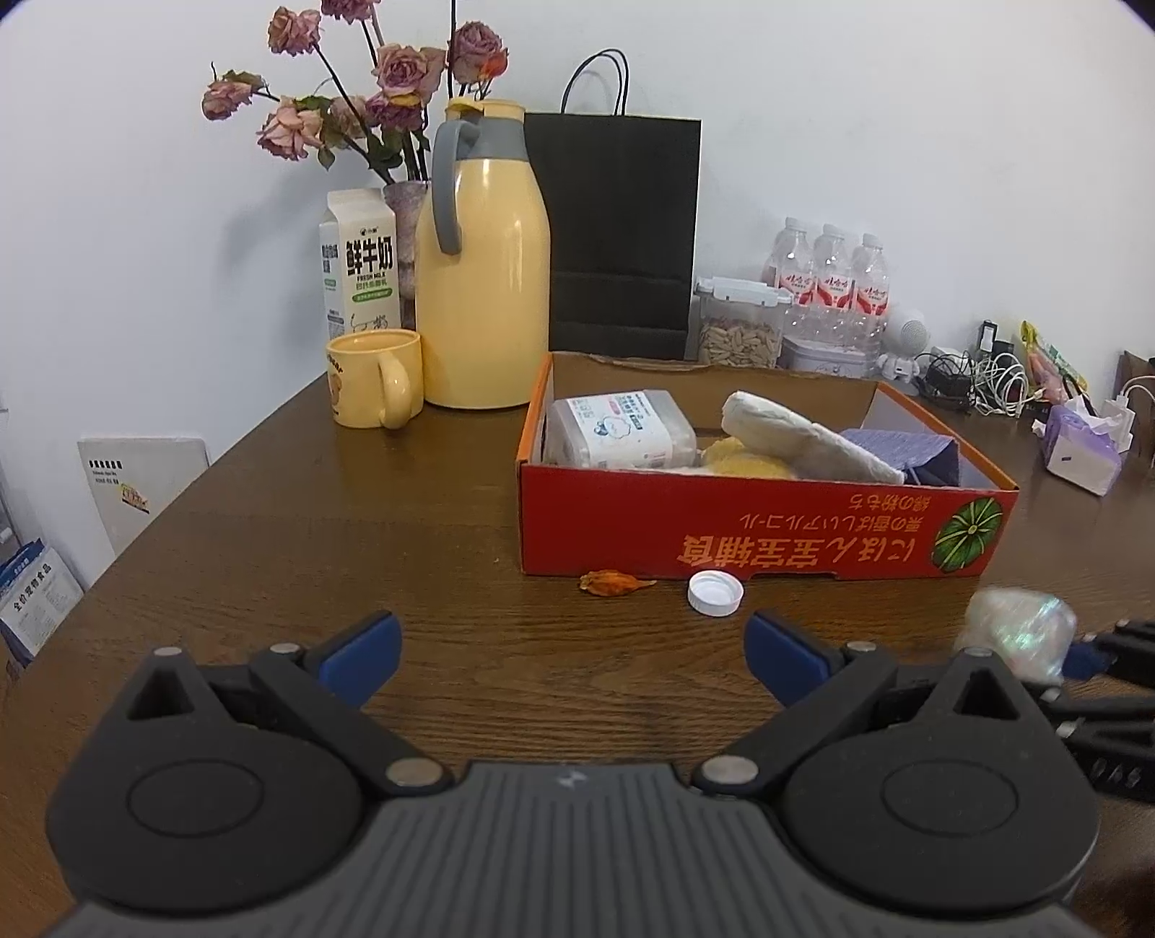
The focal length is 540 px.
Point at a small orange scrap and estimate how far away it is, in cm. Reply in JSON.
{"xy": [599, 581], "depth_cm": 28.9}
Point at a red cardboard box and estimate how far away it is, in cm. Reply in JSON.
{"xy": [668, 525], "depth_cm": 28.3}
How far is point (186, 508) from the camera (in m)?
0.35
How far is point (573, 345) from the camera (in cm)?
65.1
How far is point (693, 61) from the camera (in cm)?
56.6
